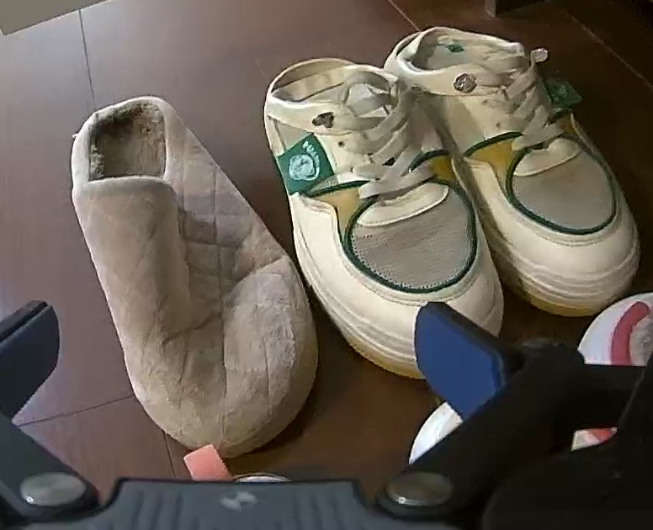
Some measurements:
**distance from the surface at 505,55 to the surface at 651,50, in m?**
0.221 meters

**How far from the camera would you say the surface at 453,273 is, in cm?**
30.5 centimeters

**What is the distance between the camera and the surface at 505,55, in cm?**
34.8 centimeters

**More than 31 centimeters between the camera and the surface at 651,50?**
yes

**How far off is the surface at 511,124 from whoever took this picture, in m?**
0.325 meters

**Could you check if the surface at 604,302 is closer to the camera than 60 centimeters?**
yes

